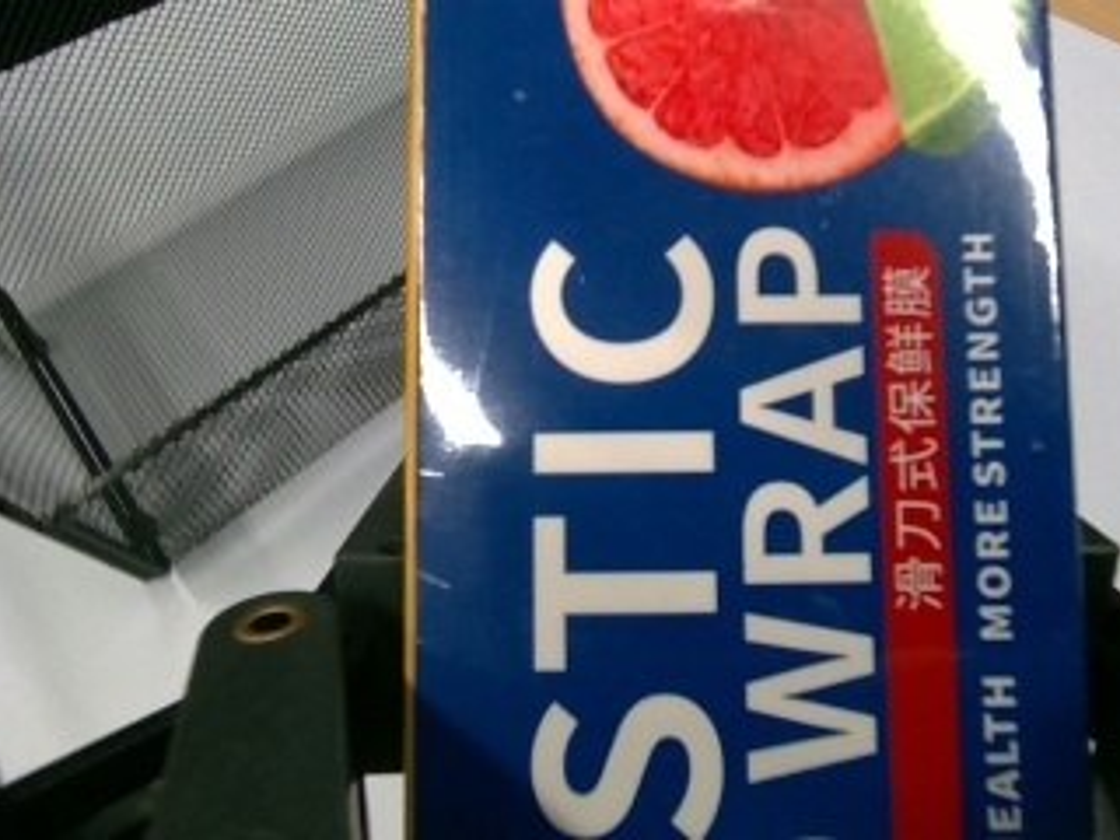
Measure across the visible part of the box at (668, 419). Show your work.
Physical span ~ 5.8 cm
Edges: (411, 419), (1069, 419)
Apparent span = 1069 - 411 = 658 px
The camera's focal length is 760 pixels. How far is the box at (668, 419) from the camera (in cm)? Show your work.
Depth = focal length * physical span / apparent span = 760 * 5.8 / 658 = 6.7 cm
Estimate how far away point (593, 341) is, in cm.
6.8
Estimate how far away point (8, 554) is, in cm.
26.3
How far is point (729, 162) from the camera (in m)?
0.070
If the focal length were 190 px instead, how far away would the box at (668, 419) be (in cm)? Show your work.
Depth = focal length * physical span / apparent span = 190 * 5.8 / 658 = 1.7 cm
